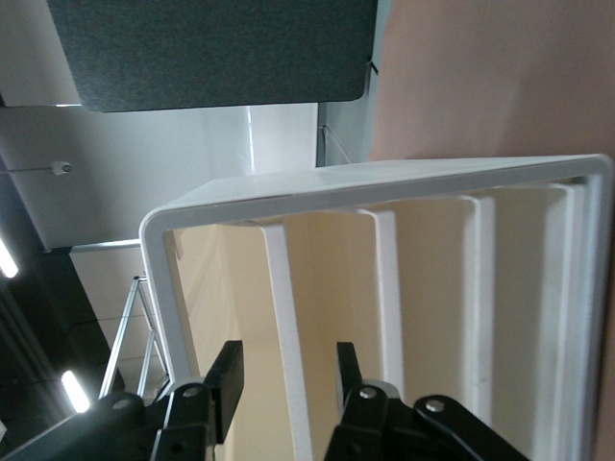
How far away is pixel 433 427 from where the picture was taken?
10.0 cm

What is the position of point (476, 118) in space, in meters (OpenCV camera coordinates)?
(0.171, -0.120, 0.382)

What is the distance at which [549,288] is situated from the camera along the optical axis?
274 mm

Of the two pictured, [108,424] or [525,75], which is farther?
[525,75]

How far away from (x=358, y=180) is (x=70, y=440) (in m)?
0.191

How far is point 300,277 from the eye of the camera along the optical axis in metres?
0.285

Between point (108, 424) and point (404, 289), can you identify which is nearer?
point (108, 424)

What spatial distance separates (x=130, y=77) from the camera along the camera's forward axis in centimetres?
234.8

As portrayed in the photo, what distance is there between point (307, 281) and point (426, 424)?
0.626 feet

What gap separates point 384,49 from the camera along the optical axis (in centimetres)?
59.4

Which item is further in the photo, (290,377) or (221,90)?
(221,90)

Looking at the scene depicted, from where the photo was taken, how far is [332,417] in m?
0.283

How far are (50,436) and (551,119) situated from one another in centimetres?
35.3

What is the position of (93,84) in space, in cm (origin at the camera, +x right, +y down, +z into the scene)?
(-136.3, -94.1, 232.0)

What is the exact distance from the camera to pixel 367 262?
248 millimetres

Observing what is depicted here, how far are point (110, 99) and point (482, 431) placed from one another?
9.274 ft

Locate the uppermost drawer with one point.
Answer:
(222, 289)

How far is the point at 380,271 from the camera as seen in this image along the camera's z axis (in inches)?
9.12
